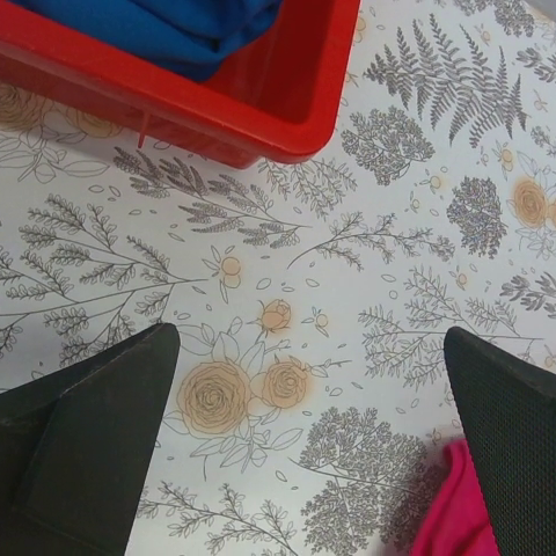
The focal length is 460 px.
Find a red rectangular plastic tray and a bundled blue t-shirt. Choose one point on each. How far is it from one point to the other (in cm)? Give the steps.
Red rectangular plastic tray: at (126, 89), depth ≈ 16.4 cm
Bundled blue t-shirt: at (185, 37), depth ≈ 20.0 cm
Difference in the image plane ≈ 4.0 cm
Depth difference = 20.0 − 16.4 = 3.6 cm
Straight-line distance = √(difference in the image plane² + depth difference²) = √(4.0² + 3.6²) = 5.4 cm
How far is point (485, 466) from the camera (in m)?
0.114
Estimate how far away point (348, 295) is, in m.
0.284
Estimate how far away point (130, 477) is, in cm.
11.4
